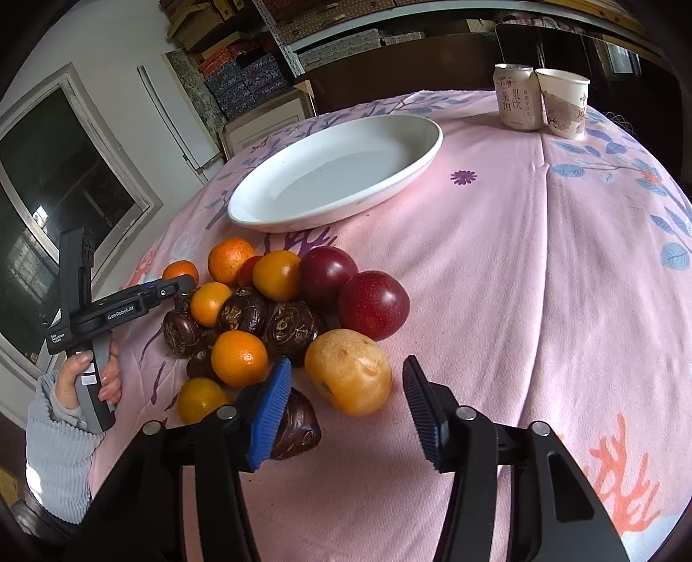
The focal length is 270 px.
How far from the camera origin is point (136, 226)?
1.032 m

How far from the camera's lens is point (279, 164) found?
1.153 ft

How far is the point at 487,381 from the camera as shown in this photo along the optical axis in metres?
0.111

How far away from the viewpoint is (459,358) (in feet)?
0.408

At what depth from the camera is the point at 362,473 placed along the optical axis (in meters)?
0.104

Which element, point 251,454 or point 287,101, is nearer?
point 251,454

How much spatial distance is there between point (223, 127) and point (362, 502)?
1727mm

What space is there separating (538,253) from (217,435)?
0.624 feet

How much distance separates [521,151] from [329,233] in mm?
227

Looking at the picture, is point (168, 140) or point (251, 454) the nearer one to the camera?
point (251, 454)

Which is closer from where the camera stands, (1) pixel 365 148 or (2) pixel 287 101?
(1) pixel 365 148

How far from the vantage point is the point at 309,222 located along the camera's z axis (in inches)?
8.05

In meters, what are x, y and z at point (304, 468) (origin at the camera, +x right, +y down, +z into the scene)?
(-0.022, 0.089, 0.114)

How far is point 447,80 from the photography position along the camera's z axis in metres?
0.755

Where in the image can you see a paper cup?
(564, 104)

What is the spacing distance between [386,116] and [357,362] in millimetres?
347

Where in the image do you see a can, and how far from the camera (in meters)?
(516, 97), 0.208 meters

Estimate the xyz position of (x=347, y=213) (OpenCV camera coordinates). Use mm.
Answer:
(-1, -64, 204)

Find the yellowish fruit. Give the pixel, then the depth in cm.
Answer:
(347,372), 10.6 cm

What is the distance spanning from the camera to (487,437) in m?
0.061
